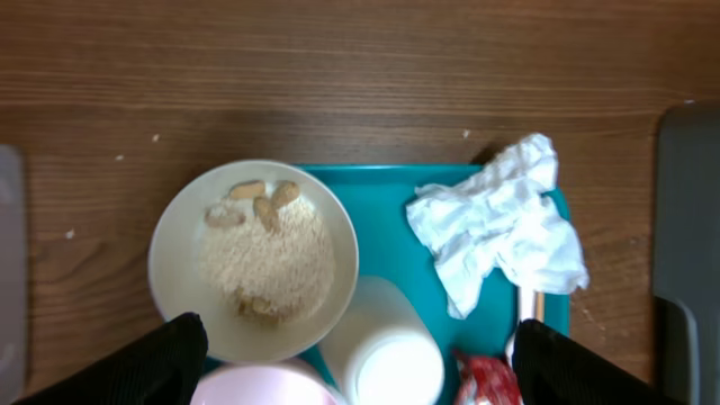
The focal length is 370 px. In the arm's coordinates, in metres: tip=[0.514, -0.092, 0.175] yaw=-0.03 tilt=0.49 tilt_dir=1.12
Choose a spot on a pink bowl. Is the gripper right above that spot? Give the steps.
Pink bowl: at (276, 384)
Going straight down, the gripper lands at: (309, 248)
Offset right in the image ≈ -0.022 m
Offset up in the image ≈ -0.076 m
Image right, in the arm's axes = (cos(yaw), sin(yaw)) = (cos(-0.03), sin(-0.03)) = (1.000, -0.030)
Image up, in the arm's axes = (-sin(yaw), cos(yaw)) = (0.030, 1.000)
Move = offset right × image right + offset up × image up = -0.022 × (1.000, -0.030) + (-0.076) × (0.030, 1.000) = (-0.024, -0.075) m
New position = tip + move = (0.514, -0.092) + (-0.024, -0.075) = (0.490, -0.167) m
Length of the move = √((-0.024)² + (-0.075)²) = 0.079 m
Lined up (within 0.02 m)? 0.079 ≥ 0.02, so no
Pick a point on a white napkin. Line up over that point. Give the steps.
White napkin: at (486, 224)
Going straight down, the gripper lands at: (309, 248)
Offset right in the image ≈ 0.124 m
Offset up in the image ≈ 0.018 m
Image right, in the arm's axes = (cos(yaw), sin(yaw)) = (cos(-0.03), sin(-0.03)) = (1.000, -0.030)
Image up, in the arm's axes = (-sin(yaw), cos(yaw)) = (0.030, 1.000)
Move = offset right × image right + offset up × image up = 0.124 × (1.000, -0.030) + 0.018 × (0.030, 1.000) = (0.125, 0.014) m
New position = tip + move = (0.514, -0.092) + (0.125, 0.014) = (0.639, -0.078) m
Length of the move = √(0.125² + 0.014²) = 0.126 m
Lined up before moving (within 0.02 m)? 0.126 ≥ 0.02, so no
